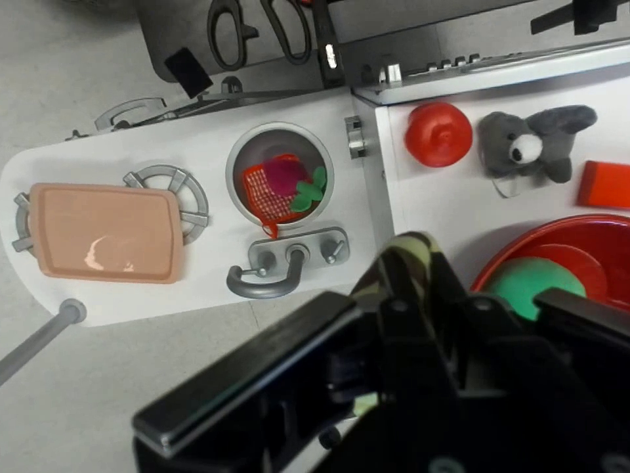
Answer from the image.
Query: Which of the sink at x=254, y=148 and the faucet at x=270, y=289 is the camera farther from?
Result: sink
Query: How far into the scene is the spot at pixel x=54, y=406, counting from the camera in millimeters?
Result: 1438
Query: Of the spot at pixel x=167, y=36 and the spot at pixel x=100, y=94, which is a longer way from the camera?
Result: spot at pixel x=100, y=94
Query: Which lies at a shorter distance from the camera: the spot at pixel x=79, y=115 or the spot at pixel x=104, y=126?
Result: spot at pixel x=104, y=126
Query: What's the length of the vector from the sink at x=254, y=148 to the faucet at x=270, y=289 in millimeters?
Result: 231
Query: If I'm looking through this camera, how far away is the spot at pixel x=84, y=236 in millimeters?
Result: 746
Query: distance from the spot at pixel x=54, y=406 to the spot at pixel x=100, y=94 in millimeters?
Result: 915
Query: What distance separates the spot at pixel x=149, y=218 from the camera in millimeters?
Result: 731
